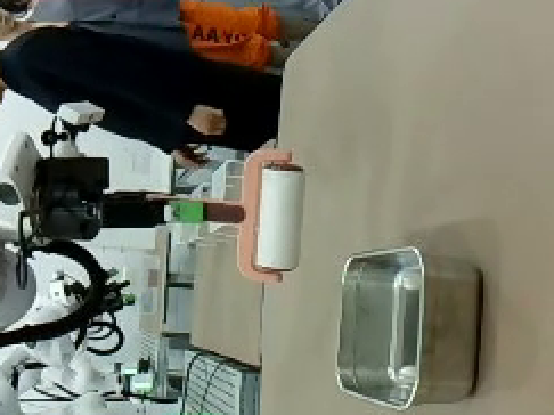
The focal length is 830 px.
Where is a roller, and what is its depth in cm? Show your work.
Location: (270, 226)
Opposite edges: (245, 213), (301, 218)
Apparent size = sqrt((301 - 245)^2 + (218 - 213)^2) = 56 px
True size: about 5.9 cm
Distance from the camera = focal length * true size / apparent size = 830 * 5.9 / 56 = 87.4 cm
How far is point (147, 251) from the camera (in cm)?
486.7
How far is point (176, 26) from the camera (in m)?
3.341
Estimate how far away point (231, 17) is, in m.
3.391
